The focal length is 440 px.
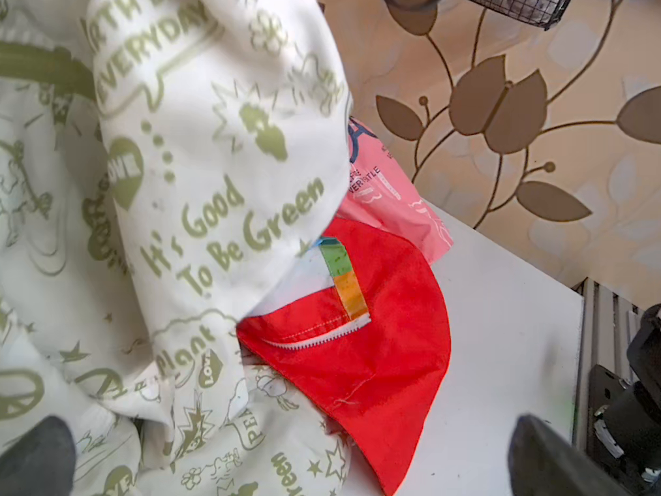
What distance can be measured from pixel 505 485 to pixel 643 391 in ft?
0.56

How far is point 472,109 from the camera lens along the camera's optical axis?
749 millimetres

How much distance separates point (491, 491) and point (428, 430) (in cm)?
6.6

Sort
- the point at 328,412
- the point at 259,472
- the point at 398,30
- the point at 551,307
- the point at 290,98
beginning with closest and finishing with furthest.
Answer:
the point at 290,98 → the point at 259,472 → the point at 328,412 → the point at 551,307 → the point at 398,30

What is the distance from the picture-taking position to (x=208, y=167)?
0.561ft

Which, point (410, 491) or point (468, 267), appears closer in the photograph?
point (410, 491)

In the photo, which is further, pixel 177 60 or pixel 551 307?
pixel 551 307

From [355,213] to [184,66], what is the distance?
1.108 ft

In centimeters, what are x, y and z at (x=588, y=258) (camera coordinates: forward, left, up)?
(76.5, -42.0, -1.0)

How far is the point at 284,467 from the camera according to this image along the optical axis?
366 mm

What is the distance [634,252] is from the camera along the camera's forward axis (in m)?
0.73

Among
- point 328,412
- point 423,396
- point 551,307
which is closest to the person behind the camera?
point 328,412

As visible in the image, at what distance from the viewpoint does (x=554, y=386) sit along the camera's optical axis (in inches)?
21.67

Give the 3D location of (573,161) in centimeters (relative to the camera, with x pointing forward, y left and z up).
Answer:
(71.3, -37.9, 13.2)

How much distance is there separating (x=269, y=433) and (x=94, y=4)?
330mm

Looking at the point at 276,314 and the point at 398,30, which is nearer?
the point at 276,314

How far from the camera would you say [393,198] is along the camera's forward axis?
478 millimetres

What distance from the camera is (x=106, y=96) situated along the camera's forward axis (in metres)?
0.14

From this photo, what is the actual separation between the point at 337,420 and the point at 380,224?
0.623 ft

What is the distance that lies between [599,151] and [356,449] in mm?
567

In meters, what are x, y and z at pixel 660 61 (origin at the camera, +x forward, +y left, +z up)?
(0.609, -0.446, 0.241)

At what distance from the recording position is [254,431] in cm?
37.2

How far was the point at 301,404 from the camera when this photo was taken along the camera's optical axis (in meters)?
0.41
